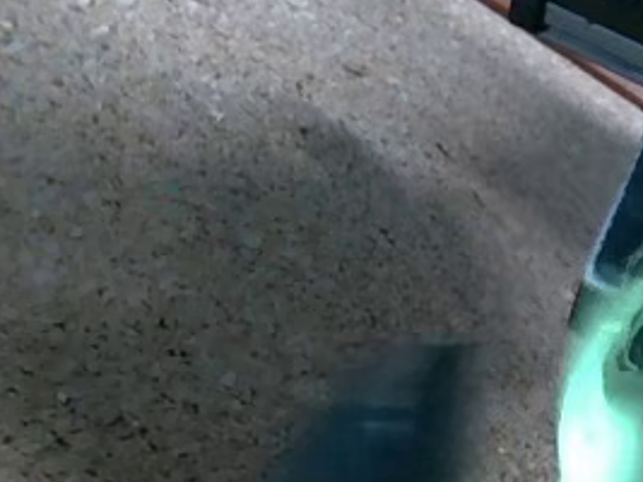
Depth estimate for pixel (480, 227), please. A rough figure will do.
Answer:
18 centimeters or so.
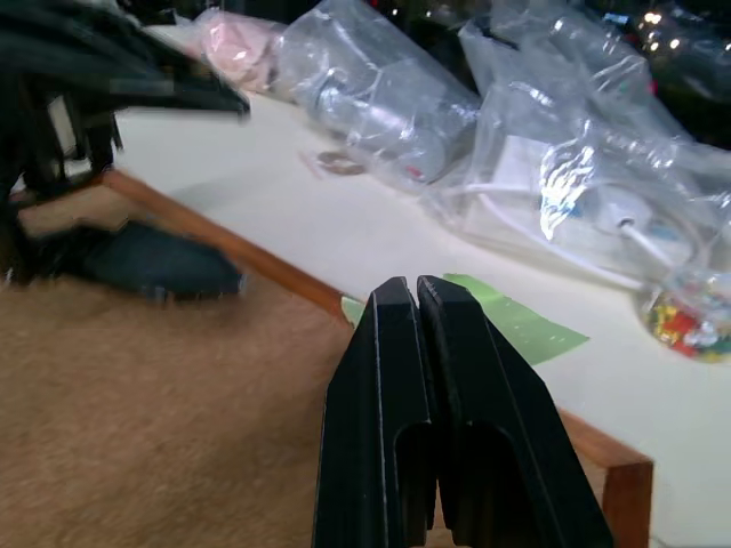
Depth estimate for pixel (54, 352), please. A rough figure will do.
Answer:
20 centimeters or so.
